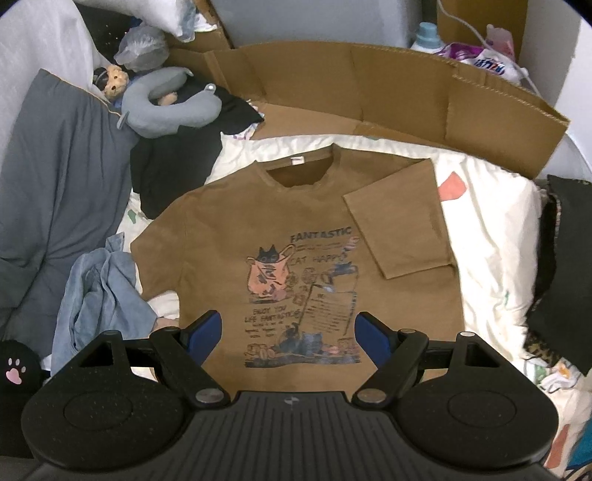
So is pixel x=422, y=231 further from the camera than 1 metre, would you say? No.
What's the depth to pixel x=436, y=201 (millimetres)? Approximately 472 millimetres.
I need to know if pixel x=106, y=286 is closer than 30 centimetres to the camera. No.
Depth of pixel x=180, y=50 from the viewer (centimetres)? Approximately 55.2 centimetres.
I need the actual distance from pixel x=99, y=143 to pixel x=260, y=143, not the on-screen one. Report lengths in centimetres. Approximately 43.6 centimetres.
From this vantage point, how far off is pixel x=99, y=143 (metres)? Approximately 0.538 metres.
